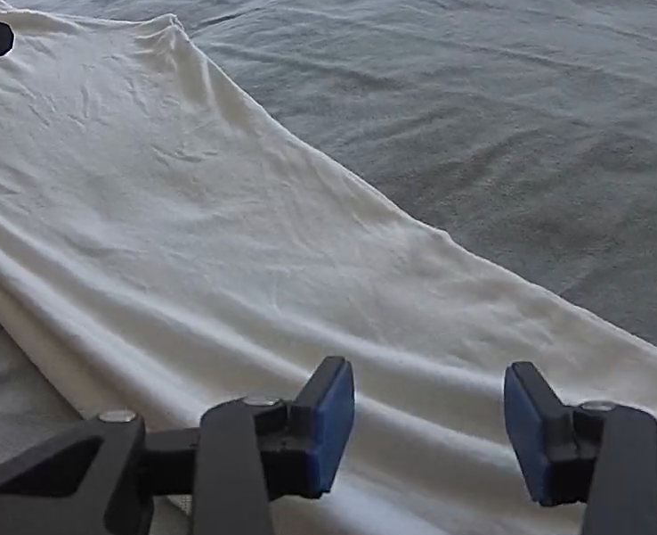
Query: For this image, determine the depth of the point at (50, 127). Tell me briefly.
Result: That's 13.1 inches.
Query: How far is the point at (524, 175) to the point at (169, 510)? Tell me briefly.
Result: ~7.2 inches
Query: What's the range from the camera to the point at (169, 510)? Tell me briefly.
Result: Maybe 6.8 inches.
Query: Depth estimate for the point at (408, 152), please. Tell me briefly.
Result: I'd estimate 11.1 inches.
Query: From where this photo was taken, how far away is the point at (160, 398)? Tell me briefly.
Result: I'd estimate 7.9 inches.
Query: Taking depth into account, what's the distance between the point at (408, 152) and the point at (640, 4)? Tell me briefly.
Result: Close to 8.7 inches.
